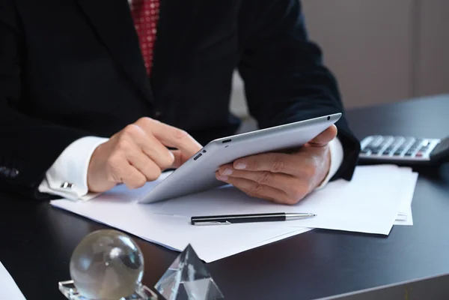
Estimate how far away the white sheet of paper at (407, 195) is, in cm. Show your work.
Edge pixels: (417, 172), (402, 225)
Physical size across the view ~ 5.7 cm
Size in the image = sqrt((417 - 402)**2 + (225 - 172)**2) = 55 px
Focal length ~ 1020 px
Depth = focal length * physical size / size in the image = 1020 * 5.7 / 55 = 105.7 cm
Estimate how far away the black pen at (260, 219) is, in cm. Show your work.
Edge pixels: (190, 221), (315, 215)
Physical size across the view ~ 12.4 cm
Size in the image = sqrt((315 - 190)**2 + (221 - 215)**2) = 125 px
Depth = focal length * physical size / size in the image = 1020 * 12.4 / 125 = 101.2 cm
